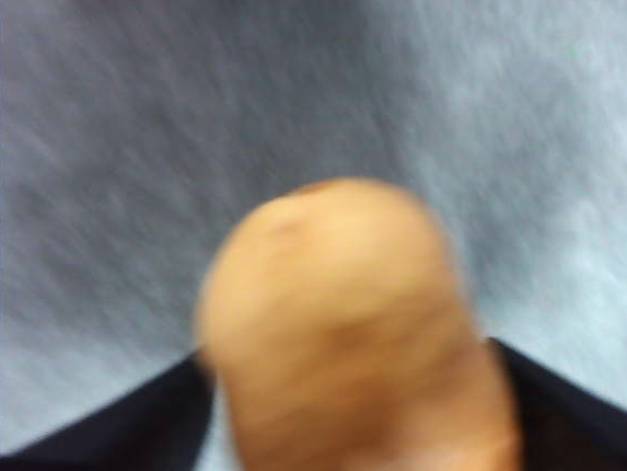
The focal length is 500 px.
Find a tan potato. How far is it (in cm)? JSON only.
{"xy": [371, 408], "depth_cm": 8.3}
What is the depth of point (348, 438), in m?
0.083
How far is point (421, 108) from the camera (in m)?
0.130
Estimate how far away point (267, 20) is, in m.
0.122
